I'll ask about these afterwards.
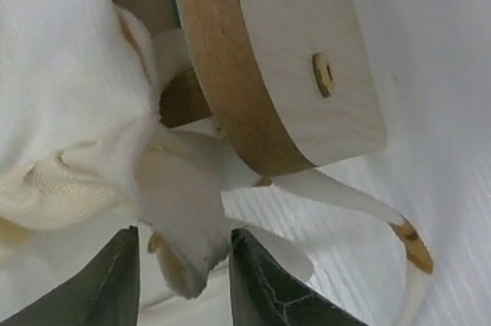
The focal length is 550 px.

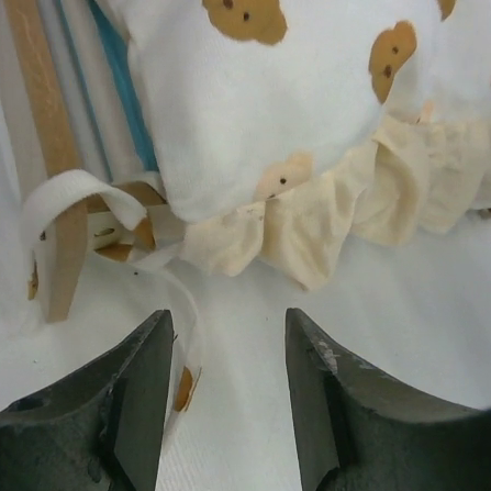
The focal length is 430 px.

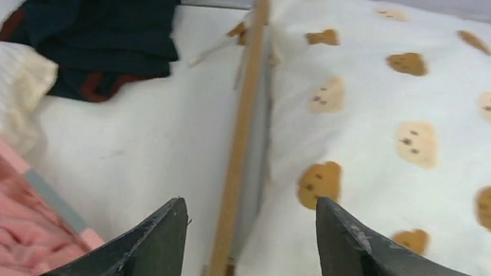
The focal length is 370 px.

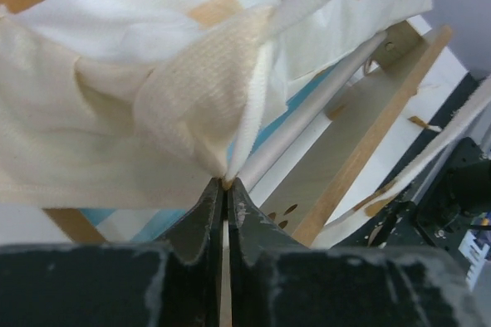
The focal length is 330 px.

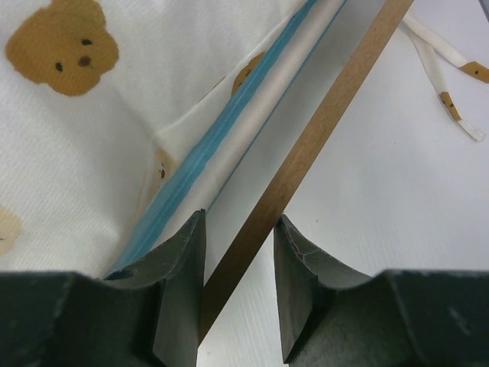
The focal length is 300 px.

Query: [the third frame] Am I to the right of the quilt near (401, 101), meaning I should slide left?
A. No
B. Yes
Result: A. No
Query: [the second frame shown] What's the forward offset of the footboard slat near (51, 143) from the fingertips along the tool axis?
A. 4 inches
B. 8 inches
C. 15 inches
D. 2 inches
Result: D. 2 inches
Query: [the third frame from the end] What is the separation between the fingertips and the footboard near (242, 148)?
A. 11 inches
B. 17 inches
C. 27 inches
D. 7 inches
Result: D. 7 inches
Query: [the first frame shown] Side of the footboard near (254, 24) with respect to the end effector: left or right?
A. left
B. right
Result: B. right
